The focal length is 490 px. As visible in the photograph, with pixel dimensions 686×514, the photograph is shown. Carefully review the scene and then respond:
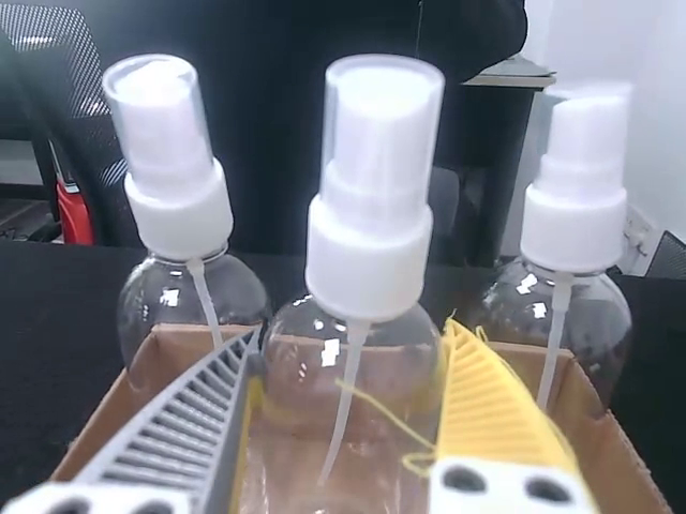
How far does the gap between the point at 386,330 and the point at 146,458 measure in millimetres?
49

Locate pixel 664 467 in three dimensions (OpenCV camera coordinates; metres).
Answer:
(0.137, 0.089, 0.200)

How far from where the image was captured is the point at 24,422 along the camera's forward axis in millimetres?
215

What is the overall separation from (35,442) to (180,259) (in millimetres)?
144

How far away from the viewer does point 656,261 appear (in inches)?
47.84

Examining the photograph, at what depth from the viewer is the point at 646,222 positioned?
4.066ft

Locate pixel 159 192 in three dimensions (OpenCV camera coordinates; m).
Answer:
(-0.038, -0.013, 0.109)

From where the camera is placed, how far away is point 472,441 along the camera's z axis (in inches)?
3.33

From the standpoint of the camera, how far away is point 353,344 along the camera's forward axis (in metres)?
0.098

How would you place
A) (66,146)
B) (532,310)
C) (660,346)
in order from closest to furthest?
1. (532,310)
2. (660,346)
3. (66,146)

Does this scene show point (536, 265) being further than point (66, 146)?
No

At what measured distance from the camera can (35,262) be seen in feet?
1.134

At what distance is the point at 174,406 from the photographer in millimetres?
89

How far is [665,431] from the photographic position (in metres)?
0.217

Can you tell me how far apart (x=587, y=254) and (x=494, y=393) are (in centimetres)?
4.6

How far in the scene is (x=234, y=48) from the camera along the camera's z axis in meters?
0.384

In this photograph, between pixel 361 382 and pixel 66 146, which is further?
pixel 66 146

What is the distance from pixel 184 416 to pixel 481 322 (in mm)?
92

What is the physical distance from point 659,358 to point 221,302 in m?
0.248

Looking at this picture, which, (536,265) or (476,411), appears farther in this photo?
(536,265)

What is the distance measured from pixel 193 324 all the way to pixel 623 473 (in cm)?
12.4

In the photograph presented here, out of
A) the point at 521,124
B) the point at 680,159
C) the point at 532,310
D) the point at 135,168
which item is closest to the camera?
the point at 135,168

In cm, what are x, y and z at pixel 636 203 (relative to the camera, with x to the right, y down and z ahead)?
(79.9, -12.1, 128.1)
